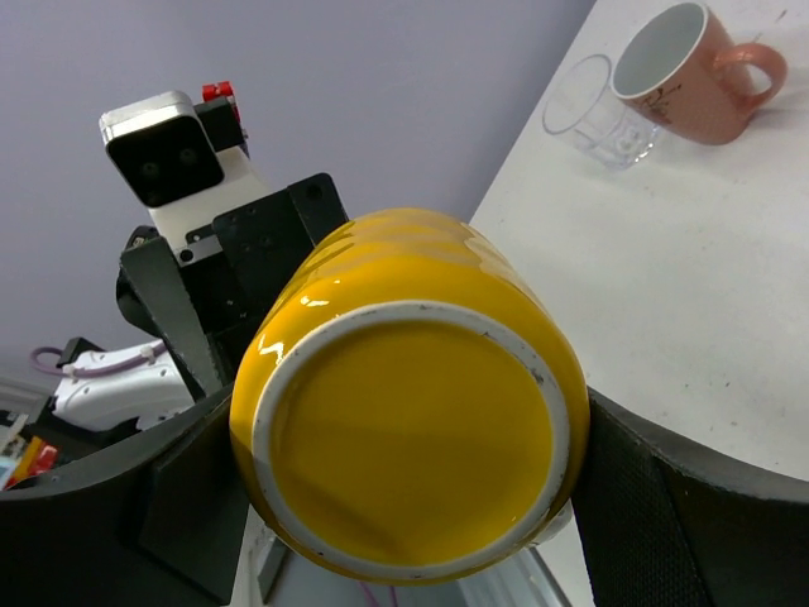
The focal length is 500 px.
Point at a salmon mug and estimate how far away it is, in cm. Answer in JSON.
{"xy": [680, 72], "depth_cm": 35.6}
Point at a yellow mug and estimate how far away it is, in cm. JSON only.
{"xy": [411, 411], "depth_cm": 10.4}
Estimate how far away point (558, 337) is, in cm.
10.5
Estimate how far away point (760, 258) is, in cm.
36.0
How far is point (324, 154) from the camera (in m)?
0.69
